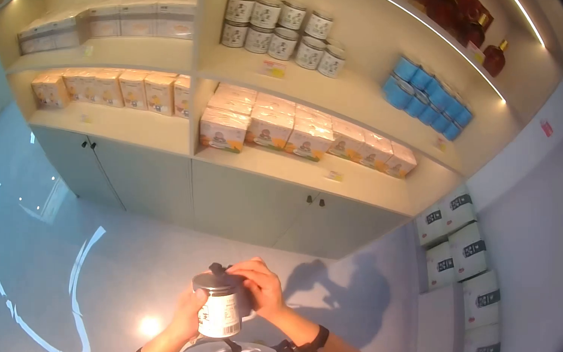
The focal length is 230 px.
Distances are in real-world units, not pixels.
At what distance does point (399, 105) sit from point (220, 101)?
2.258ft

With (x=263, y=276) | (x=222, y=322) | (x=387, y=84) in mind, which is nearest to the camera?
(x=222, y=322)

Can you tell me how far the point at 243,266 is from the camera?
0.38m

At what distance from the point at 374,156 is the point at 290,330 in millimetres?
879

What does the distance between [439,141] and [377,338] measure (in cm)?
153.2

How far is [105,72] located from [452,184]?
172.7cm

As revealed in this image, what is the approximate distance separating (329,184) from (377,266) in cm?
140.5

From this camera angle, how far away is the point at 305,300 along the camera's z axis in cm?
143.5

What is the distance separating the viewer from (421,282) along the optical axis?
1726 millimetres

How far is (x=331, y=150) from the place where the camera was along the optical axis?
1037 mm

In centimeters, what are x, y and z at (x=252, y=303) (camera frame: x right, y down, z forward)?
(-4.7, 21.3, 34.4)

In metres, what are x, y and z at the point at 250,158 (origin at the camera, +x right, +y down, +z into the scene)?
(-0.120, -0.071, 0.902)

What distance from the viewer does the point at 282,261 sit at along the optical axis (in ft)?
5.49

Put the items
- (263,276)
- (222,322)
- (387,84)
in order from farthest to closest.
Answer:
(387,84) > (263,276) > (222,322)

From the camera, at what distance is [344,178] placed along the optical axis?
3.273 feet

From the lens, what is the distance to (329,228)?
2368mm

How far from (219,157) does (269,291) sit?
614 mm

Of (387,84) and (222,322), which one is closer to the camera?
(222,322)

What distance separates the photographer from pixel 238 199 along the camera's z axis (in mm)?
2355

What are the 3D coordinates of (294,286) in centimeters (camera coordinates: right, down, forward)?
(10.2, 78.4, 152.1)

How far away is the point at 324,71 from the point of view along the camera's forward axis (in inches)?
29.01

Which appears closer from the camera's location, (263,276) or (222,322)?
(222,322)
